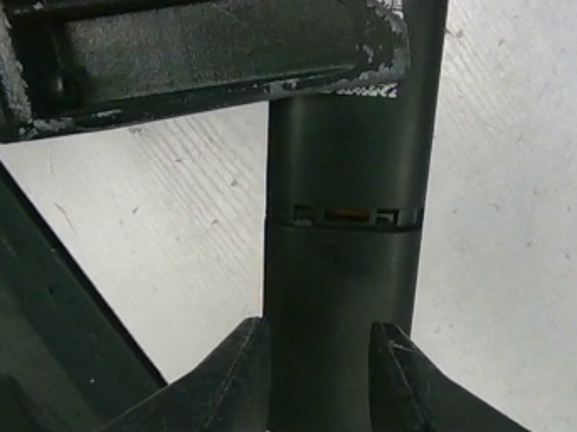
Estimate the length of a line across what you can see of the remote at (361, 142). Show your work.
Real size ≈ 3.8 cm
Edge pixels: (270, 140), (431, 145)
Size in pixels = sqrt((431 - 270)^2 + (145 - 140)^2) = 161 px
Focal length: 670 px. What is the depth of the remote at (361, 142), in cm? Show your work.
Distance from the camera = focal length * real size / size in pixels = 670 * 3.8 / 161 = 15.8 cm
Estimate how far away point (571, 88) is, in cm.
30.6
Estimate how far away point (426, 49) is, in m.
0.15
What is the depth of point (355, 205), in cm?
15.9
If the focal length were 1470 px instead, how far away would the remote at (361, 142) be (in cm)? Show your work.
Distance from the camera = focal length * real size / size in pixels = 1470 * 3.8 / 161 = 34.7 cm
